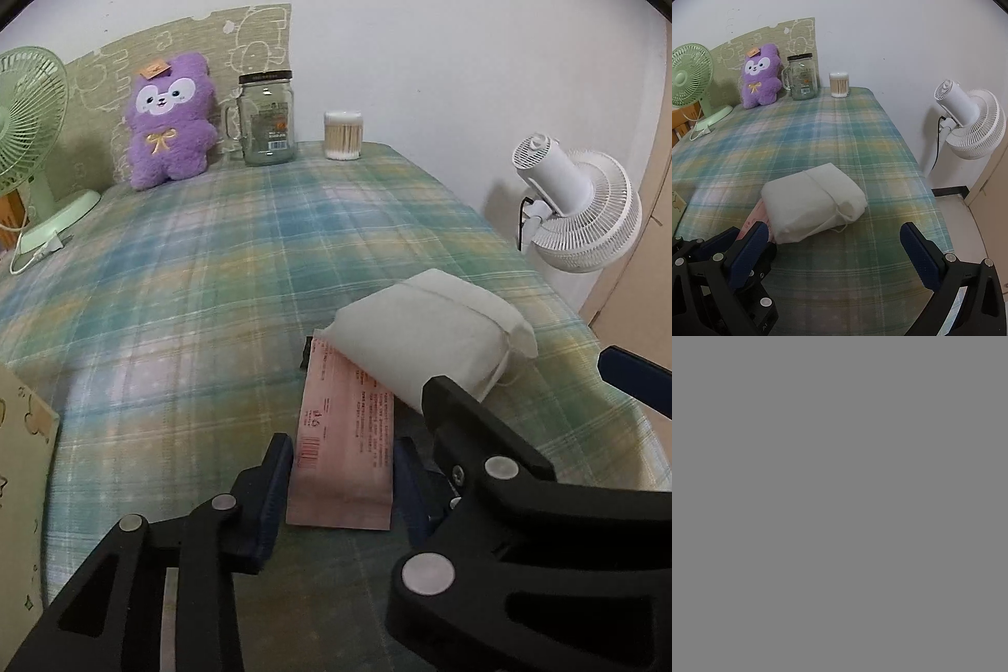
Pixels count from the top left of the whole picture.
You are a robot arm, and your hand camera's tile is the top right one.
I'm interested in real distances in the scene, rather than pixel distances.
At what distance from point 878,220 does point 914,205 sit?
46 millimetres

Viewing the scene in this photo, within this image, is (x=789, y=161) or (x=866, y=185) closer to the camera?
(x=866, y=185)

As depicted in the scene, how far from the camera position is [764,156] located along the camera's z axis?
0.764 ft

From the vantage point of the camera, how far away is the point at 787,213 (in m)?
0.12

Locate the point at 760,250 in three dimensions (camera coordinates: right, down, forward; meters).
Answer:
(-0.052, 0.053, 0.086)

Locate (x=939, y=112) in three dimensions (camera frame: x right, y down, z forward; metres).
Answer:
(0.439, -0.249, 0.576)

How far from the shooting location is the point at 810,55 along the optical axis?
35.2cm

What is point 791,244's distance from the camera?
0.13 metres

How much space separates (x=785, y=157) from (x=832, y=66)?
0.41m

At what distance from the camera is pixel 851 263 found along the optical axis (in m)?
0.12

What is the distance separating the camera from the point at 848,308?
0.289 ft

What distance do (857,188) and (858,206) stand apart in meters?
0.02

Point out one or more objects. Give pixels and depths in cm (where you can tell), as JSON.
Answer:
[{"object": "purple plush toy", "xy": [761, 78], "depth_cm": 38.4}, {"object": "flat pink packet", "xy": [755, 217]}]

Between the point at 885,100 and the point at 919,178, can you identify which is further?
the point at 885,100

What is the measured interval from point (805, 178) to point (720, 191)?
13.8cm

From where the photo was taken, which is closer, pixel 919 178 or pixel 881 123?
pixel 919 178

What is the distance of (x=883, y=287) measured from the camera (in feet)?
0.33

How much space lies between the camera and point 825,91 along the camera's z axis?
48.1cm
